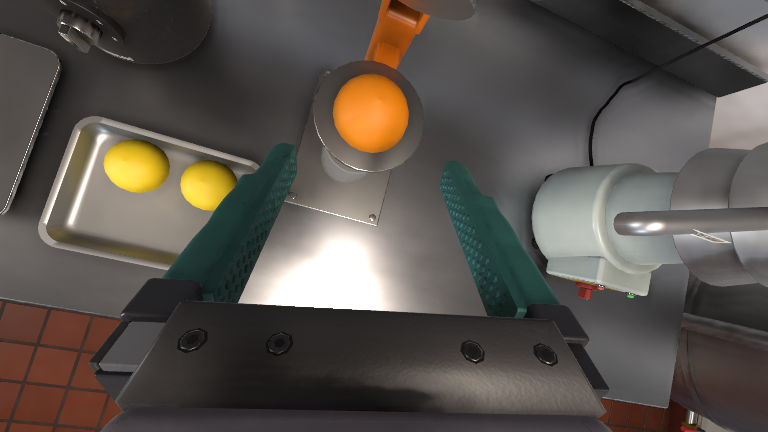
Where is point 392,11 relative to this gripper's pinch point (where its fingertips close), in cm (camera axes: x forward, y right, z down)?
(9.0, 1.4, -14.7)

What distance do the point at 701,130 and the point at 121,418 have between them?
1.008 metres

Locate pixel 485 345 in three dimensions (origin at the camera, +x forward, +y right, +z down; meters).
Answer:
(0.060, 0.020, 0.026)

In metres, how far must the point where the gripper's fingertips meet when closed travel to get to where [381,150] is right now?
0.121

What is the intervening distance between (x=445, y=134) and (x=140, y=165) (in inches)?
17.57

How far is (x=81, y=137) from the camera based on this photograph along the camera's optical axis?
0.377 m

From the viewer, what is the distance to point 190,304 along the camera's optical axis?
0.060 metres

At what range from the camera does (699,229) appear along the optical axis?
262 millimetres

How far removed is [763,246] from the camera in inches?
11.30

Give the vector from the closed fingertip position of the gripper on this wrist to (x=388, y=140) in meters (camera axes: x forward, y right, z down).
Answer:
(0.103, 0.011, -0.040)

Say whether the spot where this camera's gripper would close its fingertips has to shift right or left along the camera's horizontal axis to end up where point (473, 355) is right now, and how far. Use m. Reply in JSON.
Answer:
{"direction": "right", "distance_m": 0.024}

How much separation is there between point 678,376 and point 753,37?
3.483ft

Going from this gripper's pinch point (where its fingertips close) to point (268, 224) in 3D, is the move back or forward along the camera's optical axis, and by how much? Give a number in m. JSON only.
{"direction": "back", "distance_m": 0.049}

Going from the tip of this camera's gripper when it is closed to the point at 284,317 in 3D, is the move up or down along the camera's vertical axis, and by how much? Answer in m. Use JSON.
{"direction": "down", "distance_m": 0.048}

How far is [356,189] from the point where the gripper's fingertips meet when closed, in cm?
31.2

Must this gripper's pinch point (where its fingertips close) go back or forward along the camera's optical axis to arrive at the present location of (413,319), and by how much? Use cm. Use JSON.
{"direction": "back", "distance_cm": 10.3}

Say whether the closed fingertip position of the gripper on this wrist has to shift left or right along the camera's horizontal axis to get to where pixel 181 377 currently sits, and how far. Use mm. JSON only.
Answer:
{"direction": "left", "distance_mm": 26}

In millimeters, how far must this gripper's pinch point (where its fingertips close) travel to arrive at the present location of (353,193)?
311

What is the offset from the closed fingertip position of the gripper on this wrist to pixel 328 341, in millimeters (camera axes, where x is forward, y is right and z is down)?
(-109, -3, 51)

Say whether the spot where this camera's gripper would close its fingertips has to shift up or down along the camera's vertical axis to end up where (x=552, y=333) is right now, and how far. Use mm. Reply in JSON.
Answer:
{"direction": "down", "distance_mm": 53}
